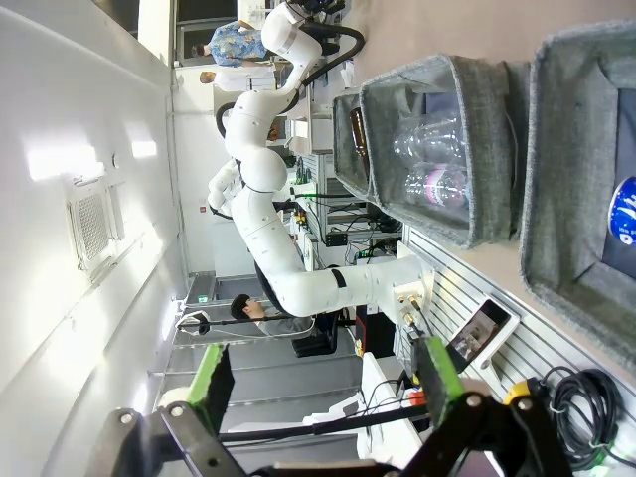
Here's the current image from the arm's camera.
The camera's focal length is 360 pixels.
Which one is farther, camera-wise: the spot at pixel <111, 331> or the spot at pixel <583, 152>?
spot at pixel <111, 331>
camera to the spot at pixel <141, 86> distance pls
I need it in metres. Digits only.
3.84
Identify the one closer to the camera: the spot at pixel <169, 75> or the spot at pixel <321, 400>.
spot at pixel <321, 400>
What's the spatial distance between the spot at pixel <169, 75> and the spot at pixel <583, 152> in metres? Digits only.
5.96
Would the spot at pixel <84, 225> be farther from the viewpoint than the spot at pixel <205, 454>? Write 1 for yes and 0 for no.
1
Estimate how far the spot at pixel <84, 225> lies from the spot at pixel <111, 331> in the physical scene. I need it in metres. Digits only.
0.99
